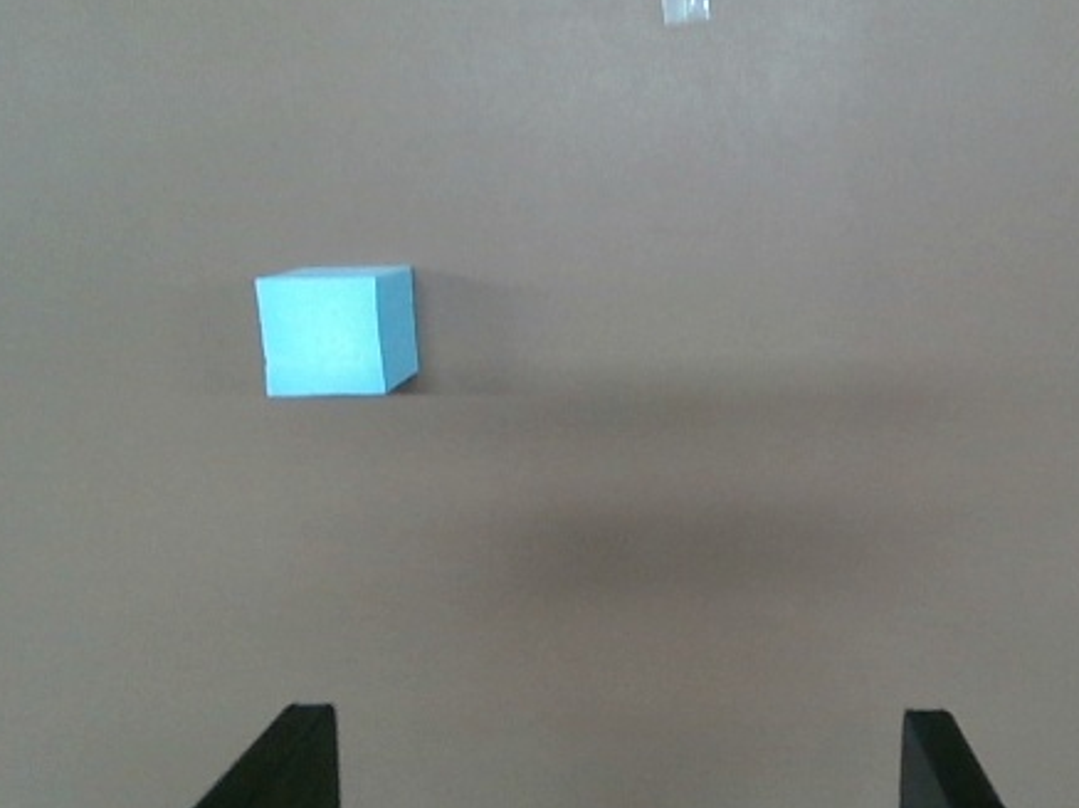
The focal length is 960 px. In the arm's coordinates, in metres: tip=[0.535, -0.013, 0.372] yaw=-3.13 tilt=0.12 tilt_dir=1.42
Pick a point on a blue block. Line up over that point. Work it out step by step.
Blue block: pixel (339, 332)
Going straight down, the gripper lands at: (679, 338)
Offset right in the picture ≈ -0.169 m
Offset up in the picture ≈ 0.015 m
Picture right, in the arm's axes = (cos(yaw), sin(yaw)) = (cos(-3.13), sin(-3.13)) = (-1.000, -0.012)
Picture up, in the arm's axes = (-sin(yaw), cos(yaw)) = (0.012, -1.000)
Move = offset right * picture right + offset up * picture up = -0.169 * (-1.000, -0.012) + 0.015 * (0.012, -1.000) = (0.169, -0.013) m
New position = tip + move = (0.535, -0.013) + (0.169, -0.013) = (0.704, -0.026) m
Distance to move = sqrt(0.169^2 + (-0.013)^2) = 0.169 m
Lined up to begin with (within 0.02 m)? 0.169 >= 0.02, so no
